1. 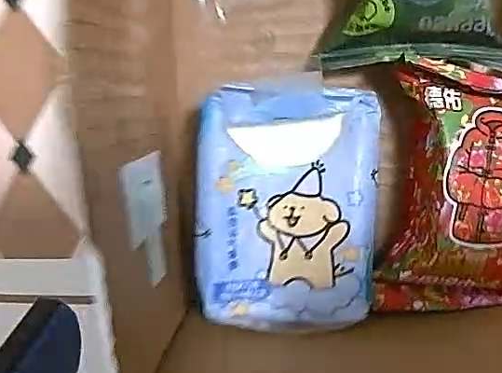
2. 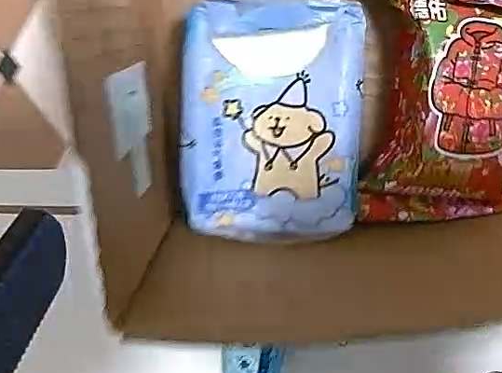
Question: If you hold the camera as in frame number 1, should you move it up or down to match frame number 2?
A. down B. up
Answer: A

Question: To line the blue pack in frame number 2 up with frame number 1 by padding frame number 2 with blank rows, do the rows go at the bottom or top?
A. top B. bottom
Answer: A

